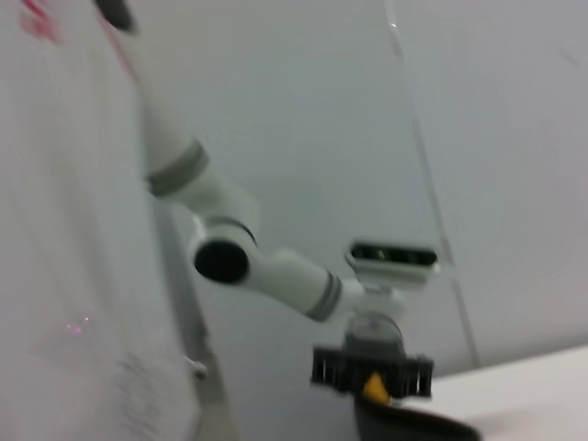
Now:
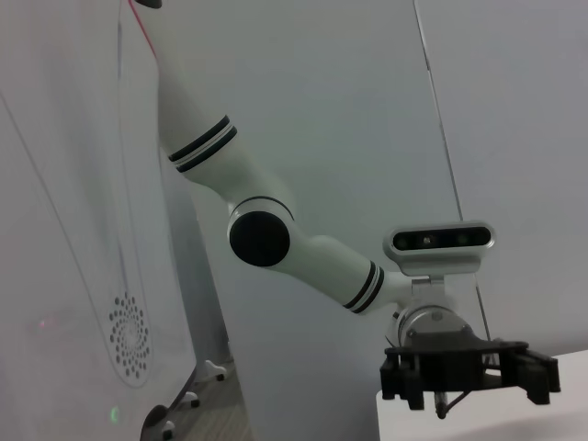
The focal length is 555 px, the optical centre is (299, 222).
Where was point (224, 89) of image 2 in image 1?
[205, 102]
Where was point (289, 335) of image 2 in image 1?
[279, 346]
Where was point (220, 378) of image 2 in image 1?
[200, 377]
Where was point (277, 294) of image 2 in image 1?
[266, 305]
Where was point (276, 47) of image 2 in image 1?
[256, 59]
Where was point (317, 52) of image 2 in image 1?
[298, 64]
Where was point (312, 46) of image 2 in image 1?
[293, 57]
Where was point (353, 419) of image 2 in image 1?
[344, 426]
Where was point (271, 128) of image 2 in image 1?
[254, 140]
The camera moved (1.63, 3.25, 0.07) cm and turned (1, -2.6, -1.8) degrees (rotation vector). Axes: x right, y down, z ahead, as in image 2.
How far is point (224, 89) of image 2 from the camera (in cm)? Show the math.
Match in image 1: (205, 102)
Lens distortion: small
Without the rotation = (205, 102) rotated by (-1, 2.6, 1.8) degrees = (235, 110)
Disparity in y = 110 − 89 = 21 px
Pixels from centre = 110 − 222 = -112 px
Depth = (focal length × move down − pixels from centre × move ahead) / disparity = (555 × 3.25 − (-112) × 0.07) / 21 = (1803.75 − (-7.84)) / 21 = 1811.59 / 21 = 86.3 cm
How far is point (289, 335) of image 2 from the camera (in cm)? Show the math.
Match in image 1: (279, 346)
Lens distortion: small
Without the rotation = (279, 346) rotated by (-1, 2.6, 1.8) degrees = (300, 356)
Disparity in y = 356 − 335 = 21 px
Pixels from centre = 356 − 222 = 134 px
Depth = (focal length × move down − pixels from centre × move ahead) / disparity = (555 × 3.25 − 134 × 0.07) / 21 = (1803.75 − 9.38) / 21 = 1794.37 / 21 = 85.4 cm
